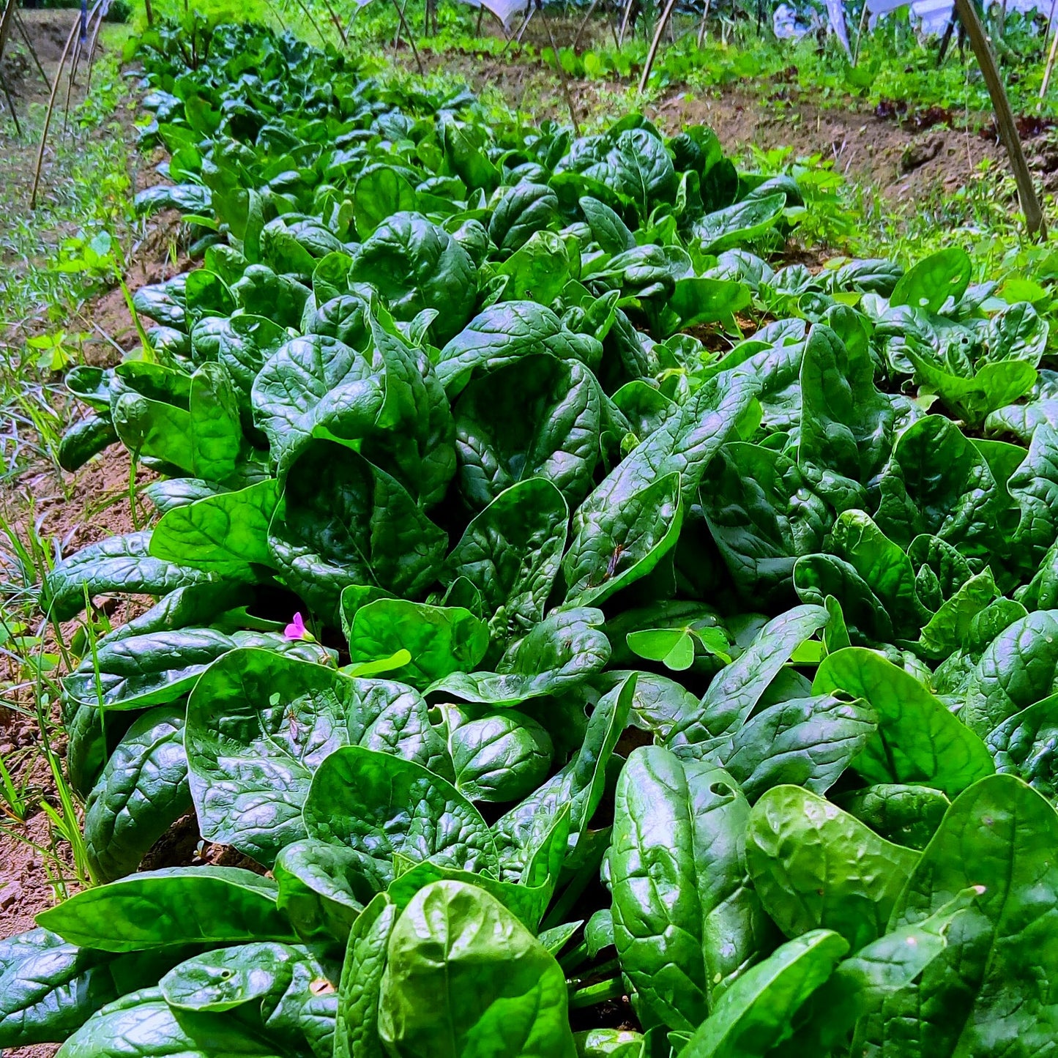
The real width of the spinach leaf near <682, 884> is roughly 3 inches.
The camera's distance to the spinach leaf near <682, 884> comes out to 27 inches.
